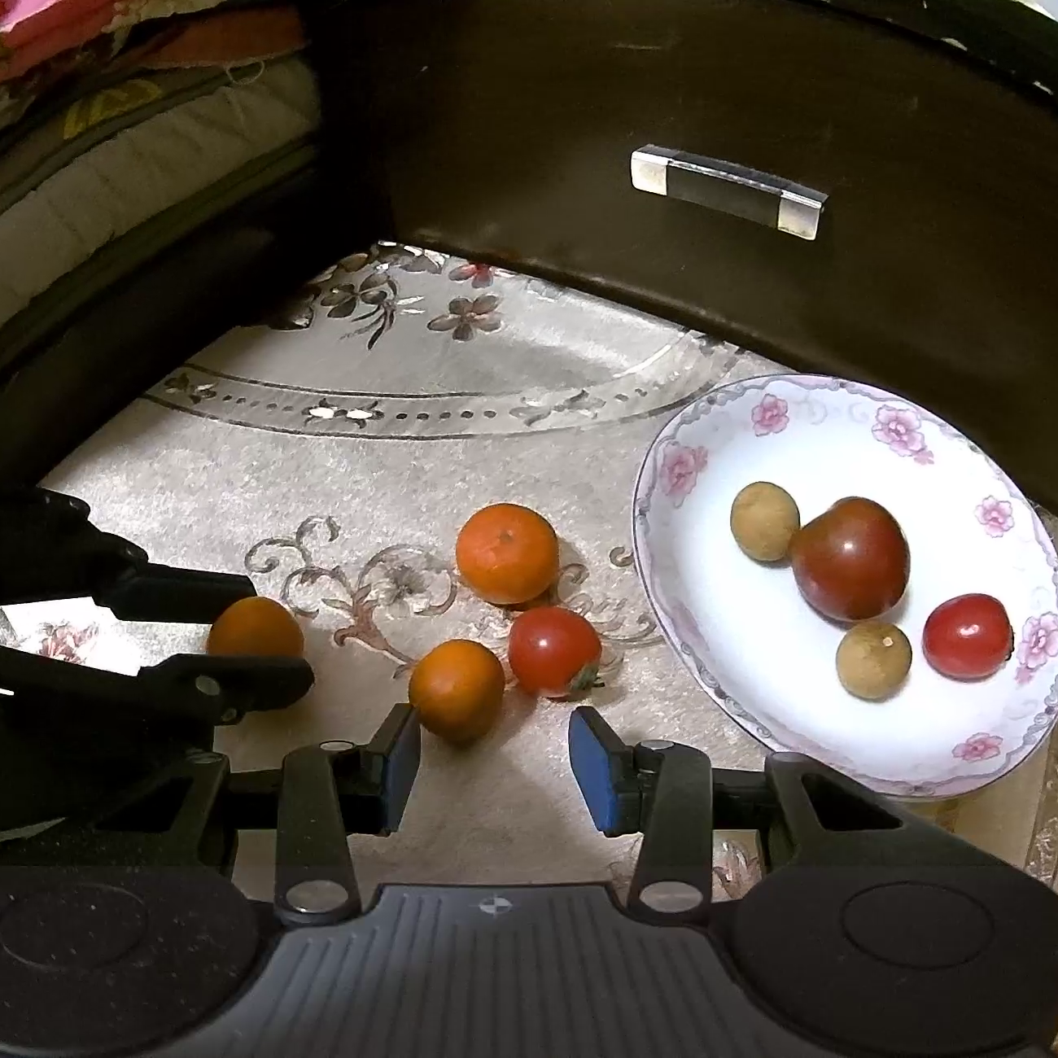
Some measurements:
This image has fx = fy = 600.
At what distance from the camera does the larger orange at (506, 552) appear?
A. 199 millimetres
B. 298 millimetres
A.
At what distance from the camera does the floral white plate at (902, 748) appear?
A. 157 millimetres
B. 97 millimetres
A.
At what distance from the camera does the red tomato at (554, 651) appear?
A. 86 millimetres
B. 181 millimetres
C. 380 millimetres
B.
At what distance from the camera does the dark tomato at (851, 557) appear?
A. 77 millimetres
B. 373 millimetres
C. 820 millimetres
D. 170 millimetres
D.
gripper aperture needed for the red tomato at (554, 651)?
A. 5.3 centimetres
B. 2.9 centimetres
B.
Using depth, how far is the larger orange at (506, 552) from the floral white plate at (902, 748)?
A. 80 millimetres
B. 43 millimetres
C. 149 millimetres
C.
